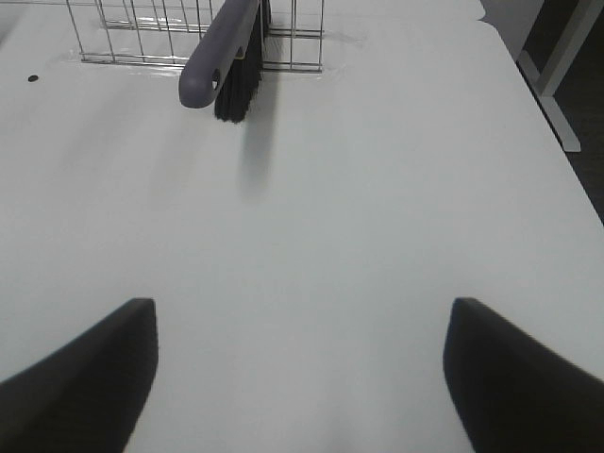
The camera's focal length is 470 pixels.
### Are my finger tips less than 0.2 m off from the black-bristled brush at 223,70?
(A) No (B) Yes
(A)

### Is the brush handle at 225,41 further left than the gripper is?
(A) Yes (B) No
(A)

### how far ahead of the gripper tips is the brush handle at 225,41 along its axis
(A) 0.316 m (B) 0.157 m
(A)

